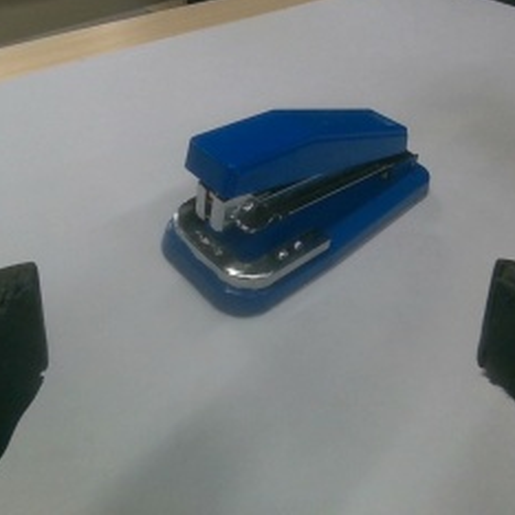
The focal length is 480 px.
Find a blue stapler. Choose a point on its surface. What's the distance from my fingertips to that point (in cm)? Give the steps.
Where the fingertips would meet: pixel (254, 282), depth ~ 11.4 cm
Blue stapler: pixel (309, 174), depth ~ 18.1 cm
Forward = object depth - fingertip depth = 18.1 - 11.4 = 6.7 cm
Right of the fingertips ~ 2.6 cm
Down from the fingertips ~ -3.6 cm
Straight-line distance = sqrt(forward**2 + right**2 + down**2) = sqrt(6.7**2 + 2.6**2 + (-3.6)**2) = 8.0 cm
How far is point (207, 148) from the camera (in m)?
0.16
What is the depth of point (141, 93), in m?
0.30
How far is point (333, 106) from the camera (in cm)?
30.0
